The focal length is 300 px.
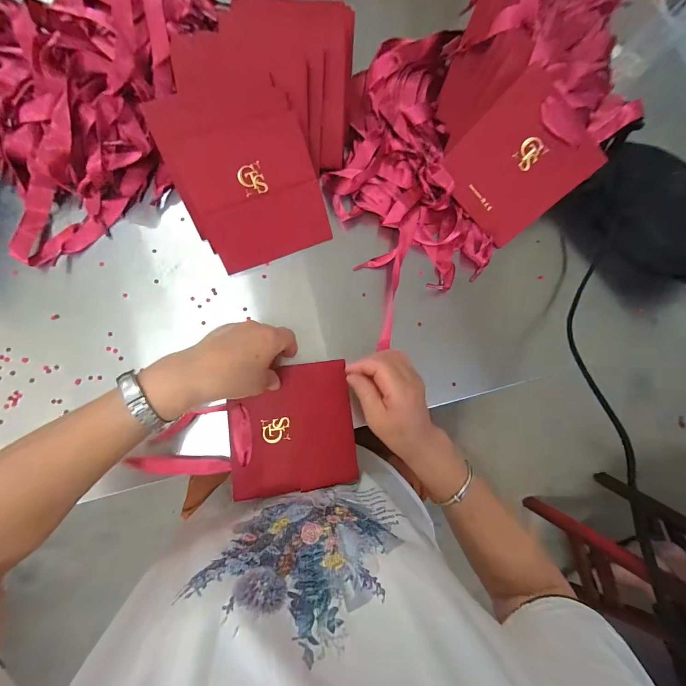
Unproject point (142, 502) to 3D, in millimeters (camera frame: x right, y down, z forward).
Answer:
(-719, 569, 1085)

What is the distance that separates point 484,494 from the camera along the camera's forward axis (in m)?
0.323

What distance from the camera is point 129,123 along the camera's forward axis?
0.356 meters

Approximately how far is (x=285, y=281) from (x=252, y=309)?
0.055m

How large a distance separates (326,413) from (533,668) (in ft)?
0.808

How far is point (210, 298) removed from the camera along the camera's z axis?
369 mm

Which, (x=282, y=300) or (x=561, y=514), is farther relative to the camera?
(x=561, y=514)

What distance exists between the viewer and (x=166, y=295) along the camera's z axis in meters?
0.366

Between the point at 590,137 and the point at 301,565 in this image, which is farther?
the point at 590,137

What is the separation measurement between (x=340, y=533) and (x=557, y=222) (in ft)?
1.716

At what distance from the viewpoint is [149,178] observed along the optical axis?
1.239ft

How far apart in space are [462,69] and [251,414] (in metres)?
0.507

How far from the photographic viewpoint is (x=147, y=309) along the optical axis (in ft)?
1.181

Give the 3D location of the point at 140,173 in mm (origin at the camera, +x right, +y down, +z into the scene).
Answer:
(-250, -209, 373)

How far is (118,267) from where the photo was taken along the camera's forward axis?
0.364m

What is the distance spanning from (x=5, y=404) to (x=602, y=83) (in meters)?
0.746

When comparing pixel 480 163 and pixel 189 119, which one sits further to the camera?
pixel 480 163

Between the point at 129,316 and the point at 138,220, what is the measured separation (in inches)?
4.83

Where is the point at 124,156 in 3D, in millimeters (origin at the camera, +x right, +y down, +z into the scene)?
(-263, -224, 364)

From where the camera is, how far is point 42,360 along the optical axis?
341 mm

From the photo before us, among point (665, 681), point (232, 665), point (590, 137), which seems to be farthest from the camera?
point (665, 681)

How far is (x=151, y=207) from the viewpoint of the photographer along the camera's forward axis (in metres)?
0.378

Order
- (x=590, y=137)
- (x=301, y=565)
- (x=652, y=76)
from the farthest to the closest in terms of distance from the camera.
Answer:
1. (x=652, y=76)
2. (x=590, y=137)
3. (x=301, y=565)
